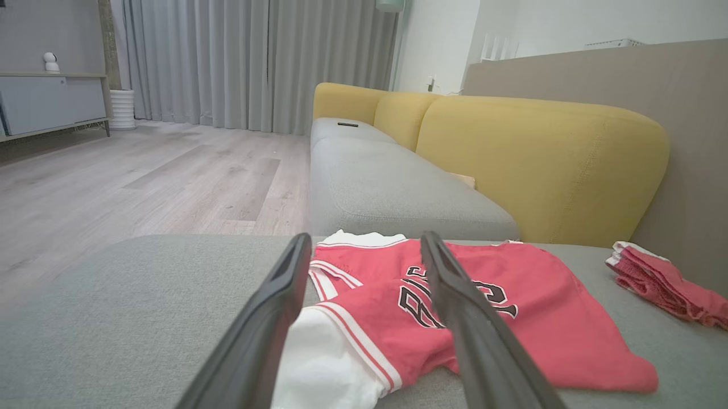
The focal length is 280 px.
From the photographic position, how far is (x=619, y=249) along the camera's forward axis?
0.445 metres

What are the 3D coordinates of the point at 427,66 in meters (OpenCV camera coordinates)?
(0.556, -1.319, 2.397)

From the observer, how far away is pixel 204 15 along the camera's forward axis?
2.957 meters

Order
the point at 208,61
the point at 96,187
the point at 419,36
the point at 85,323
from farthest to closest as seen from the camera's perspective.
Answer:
1. the point at 208,61
2. the point at 419,36
3. the point at 96,187
4. the point at 85,323

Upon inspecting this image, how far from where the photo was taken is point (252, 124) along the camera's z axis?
349.8cm

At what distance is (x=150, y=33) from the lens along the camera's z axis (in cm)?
292.5

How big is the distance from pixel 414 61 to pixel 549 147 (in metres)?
2.351

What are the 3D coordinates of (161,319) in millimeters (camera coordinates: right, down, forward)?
(-200, 101, 268)

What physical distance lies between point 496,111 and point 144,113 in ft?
12.853

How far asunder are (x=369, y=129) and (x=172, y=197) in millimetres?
1370

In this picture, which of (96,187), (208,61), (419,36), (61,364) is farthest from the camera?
(208,61)

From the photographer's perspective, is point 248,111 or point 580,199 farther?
point 248,111

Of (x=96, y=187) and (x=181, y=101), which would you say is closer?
(x=96, y=187)

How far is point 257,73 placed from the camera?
3.281m

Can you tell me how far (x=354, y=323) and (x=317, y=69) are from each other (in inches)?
146.81

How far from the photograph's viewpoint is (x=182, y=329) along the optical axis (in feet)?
0.853

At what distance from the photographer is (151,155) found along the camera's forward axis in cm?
198.6

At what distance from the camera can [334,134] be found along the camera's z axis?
66.18 inches

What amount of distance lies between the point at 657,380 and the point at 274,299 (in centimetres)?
37.8

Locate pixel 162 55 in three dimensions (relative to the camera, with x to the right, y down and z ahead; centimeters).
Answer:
(-227.9, -183.5, 303.0)

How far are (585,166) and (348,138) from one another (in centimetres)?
109.9

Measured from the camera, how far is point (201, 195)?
1458mm

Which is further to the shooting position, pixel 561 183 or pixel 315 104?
pixel 315 104
